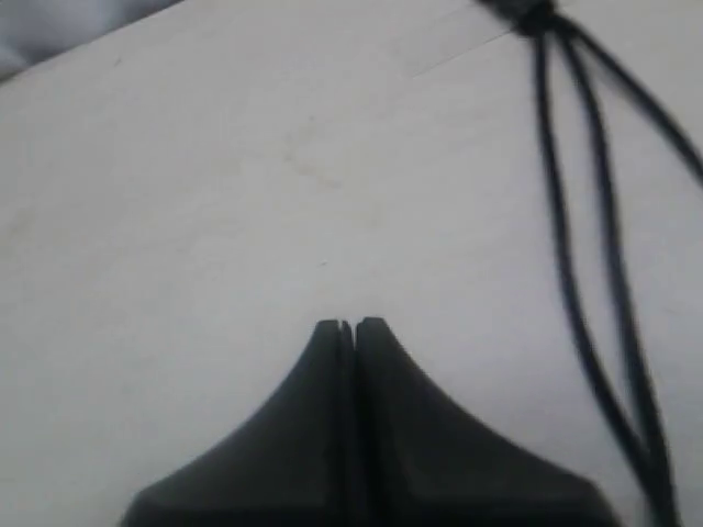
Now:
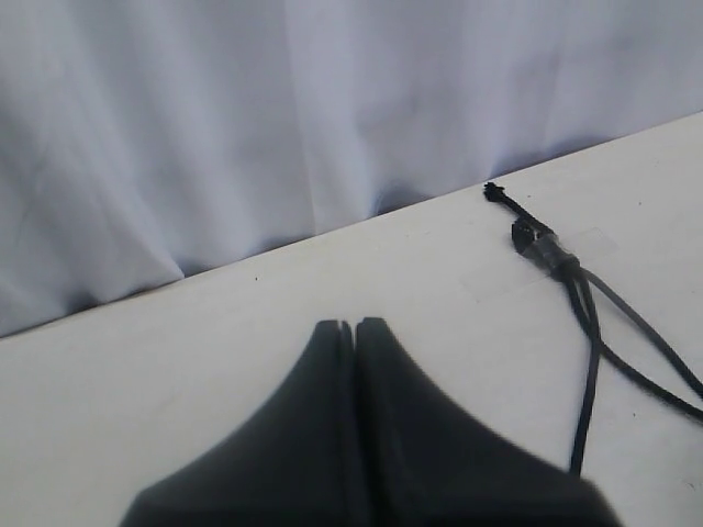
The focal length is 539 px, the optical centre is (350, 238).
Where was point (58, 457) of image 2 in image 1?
out of view
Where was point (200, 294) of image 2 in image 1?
[50, 88]
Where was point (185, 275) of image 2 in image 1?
[27, 60]
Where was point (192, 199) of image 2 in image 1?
out of view
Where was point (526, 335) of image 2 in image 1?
[468, 121]
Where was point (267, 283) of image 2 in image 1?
[134, 67]
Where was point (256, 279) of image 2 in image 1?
[120, 62]
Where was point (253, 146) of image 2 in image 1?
out of view
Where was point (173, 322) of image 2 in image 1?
[18, 127]
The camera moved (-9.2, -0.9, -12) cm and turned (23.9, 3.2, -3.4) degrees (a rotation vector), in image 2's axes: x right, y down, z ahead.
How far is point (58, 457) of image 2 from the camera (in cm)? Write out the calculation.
Same point in image 1: out of view, so can't triangulate
Estimated depth ≈ 40.9 cm
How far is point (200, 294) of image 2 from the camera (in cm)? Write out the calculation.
Same point in image 1: (50, 88)
Lens distortion: small
Without the rotation = (50, 88) rotated by (-23.9, -3.2, 3.4) degrees = (23, 298)
Shift in x = 23 − 200 = -177 px
Pixels from centre = 23 − 350 = -327 px
Depth = (focal length × move right − pixels from centre × move ahead) / shift = (539 × (-9.2) − (-327) × (-12)) / (-177) = (-4958.8 − 3924) / (-177) = -8882.8 / (-177) = 50.2 cm
